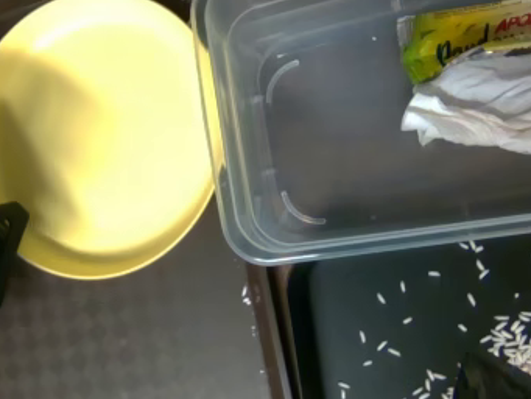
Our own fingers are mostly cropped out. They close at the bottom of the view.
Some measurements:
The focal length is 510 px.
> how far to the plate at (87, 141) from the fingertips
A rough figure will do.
11 inches
